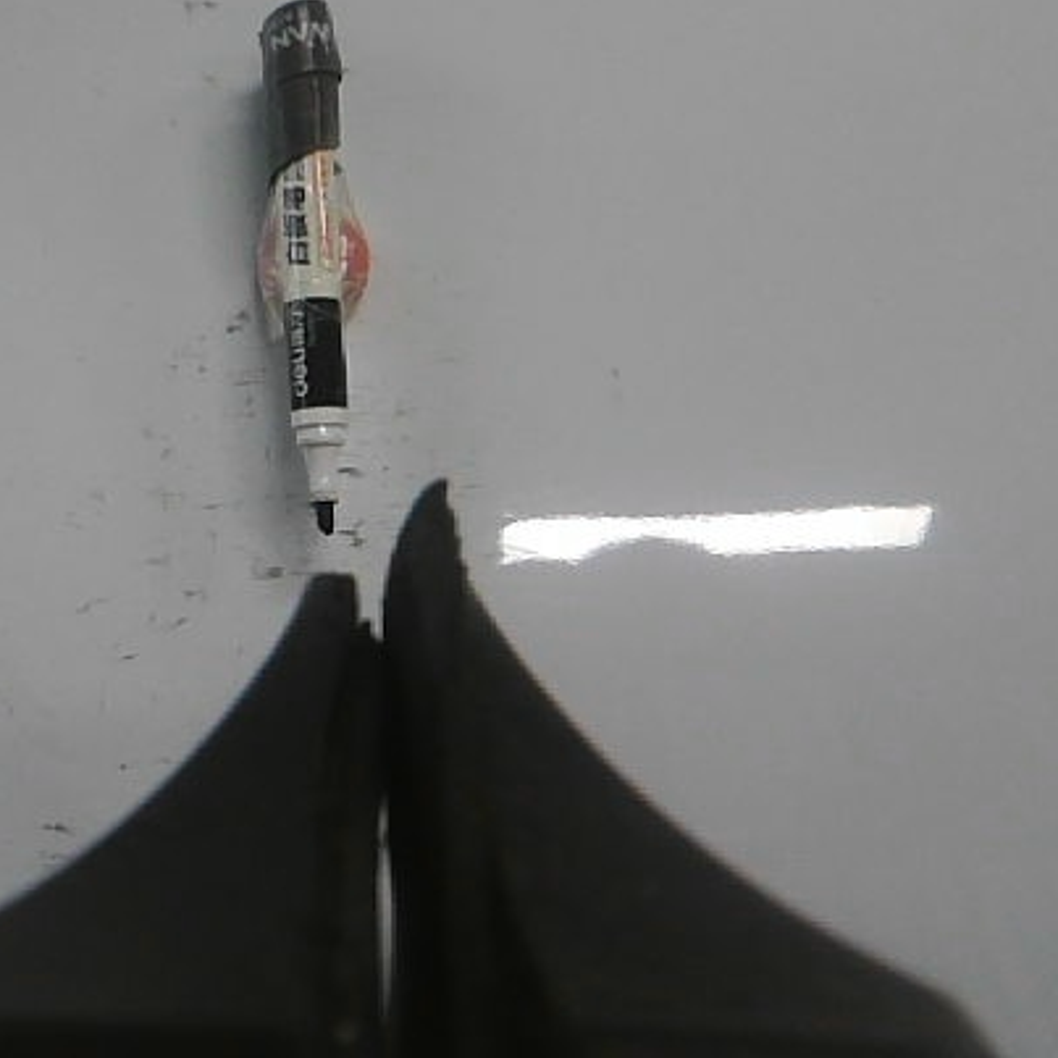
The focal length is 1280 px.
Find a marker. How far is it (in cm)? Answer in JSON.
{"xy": [305, 271], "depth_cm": 32.3}
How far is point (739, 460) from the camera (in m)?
0.339
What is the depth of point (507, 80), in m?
0.360
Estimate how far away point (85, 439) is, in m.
0.343
